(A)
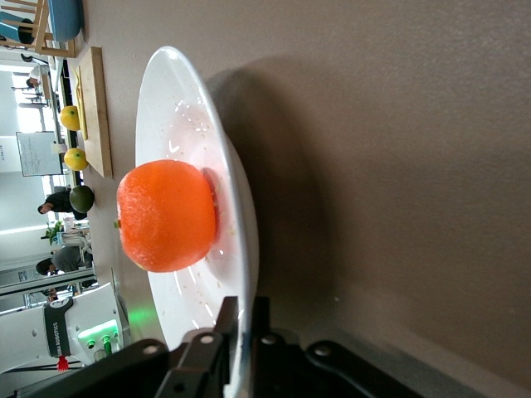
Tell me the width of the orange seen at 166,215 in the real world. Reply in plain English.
About 6.0 centimeters across.
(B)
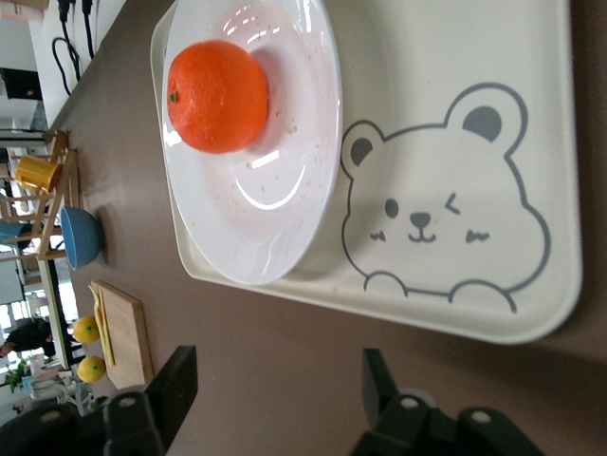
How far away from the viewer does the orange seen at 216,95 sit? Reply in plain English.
Estimated at 20.9 centimeters.
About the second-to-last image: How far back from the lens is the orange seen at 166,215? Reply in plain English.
The orange seen at 166,215 sits about 18.1 centimeters away.
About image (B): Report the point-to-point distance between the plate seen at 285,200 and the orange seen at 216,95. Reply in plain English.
8.5 centimeters or so.
